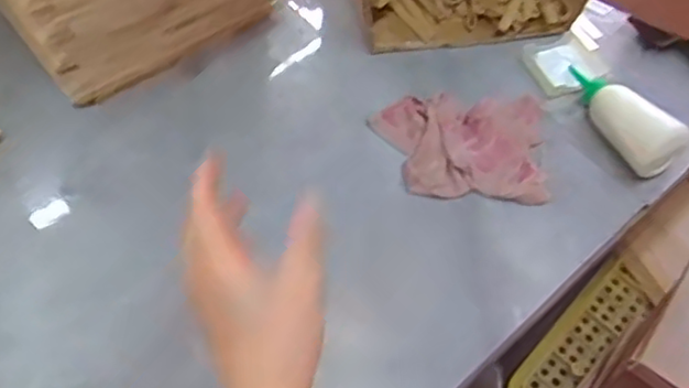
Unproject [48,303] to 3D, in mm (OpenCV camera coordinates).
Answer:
(-247, 92, 604)

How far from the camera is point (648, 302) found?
3.433ft

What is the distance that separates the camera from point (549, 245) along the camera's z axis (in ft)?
2.144

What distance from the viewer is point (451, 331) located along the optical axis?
23.99 inches

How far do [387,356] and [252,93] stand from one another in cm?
31.8

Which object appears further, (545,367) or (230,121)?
(545,367)

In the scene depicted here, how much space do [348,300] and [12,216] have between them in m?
0.312

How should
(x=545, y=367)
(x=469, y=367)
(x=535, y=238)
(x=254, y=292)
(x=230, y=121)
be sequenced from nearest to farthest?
1. (x=254, y=292)
2. (x=469, y=367)
3. (x=535, y=238)
4. (x=230, y=121)
5. (x=545, y=367)

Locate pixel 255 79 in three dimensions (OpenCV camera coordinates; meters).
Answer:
(-0.095, -0.123, 0.762)

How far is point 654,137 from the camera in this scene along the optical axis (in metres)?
0.688

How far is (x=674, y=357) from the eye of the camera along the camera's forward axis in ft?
2.266

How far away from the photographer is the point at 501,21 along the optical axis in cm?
80.3

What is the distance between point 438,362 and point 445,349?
1.2cm

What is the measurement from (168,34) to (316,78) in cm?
16.3

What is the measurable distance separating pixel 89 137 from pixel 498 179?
414mm

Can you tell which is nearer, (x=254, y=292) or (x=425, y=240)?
(x=254, y=292)

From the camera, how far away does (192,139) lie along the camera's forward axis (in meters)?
0.714

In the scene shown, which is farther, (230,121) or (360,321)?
(230,121)

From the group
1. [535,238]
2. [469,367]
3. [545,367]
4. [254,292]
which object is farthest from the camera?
[545,367]

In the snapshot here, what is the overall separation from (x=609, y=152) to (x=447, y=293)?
24.8cm

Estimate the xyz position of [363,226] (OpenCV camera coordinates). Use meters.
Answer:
(0.019, 0.030, 0.651)

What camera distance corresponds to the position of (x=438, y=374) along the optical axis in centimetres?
59.5

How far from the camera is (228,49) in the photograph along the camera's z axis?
0.791 metres
